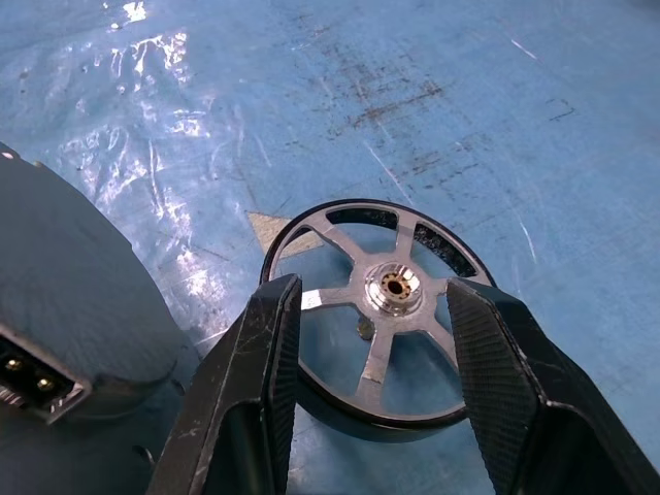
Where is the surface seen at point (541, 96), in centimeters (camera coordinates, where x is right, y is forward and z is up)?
(11.8, 22.1, 8.5)

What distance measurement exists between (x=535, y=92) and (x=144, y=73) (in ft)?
0.75

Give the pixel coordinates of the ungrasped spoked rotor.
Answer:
[377, 361]

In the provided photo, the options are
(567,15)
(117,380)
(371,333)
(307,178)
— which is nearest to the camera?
(117,380)

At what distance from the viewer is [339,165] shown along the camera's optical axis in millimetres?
198

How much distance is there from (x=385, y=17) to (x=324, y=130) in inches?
4.52

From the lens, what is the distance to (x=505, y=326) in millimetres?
75

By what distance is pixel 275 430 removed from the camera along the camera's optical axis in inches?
2.64

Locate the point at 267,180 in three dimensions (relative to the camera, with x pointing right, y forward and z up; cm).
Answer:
(-2.8, 19.5, 3.3)

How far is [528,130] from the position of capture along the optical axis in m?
0.21

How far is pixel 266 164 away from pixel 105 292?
0.434 ft

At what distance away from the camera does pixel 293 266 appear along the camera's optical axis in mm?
169

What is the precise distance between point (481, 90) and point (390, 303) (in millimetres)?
153

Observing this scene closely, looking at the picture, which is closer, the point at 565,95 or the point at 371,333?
the point at 371,333

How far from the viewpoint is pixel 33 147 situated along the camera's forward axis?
0.21 meters

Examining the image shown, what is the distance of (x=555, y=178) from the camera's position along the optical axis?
0.19 meters

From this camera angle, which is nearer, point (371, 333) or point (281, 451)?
point (281, 451)

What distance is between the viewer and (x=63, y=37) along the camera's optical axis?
0.27 metres
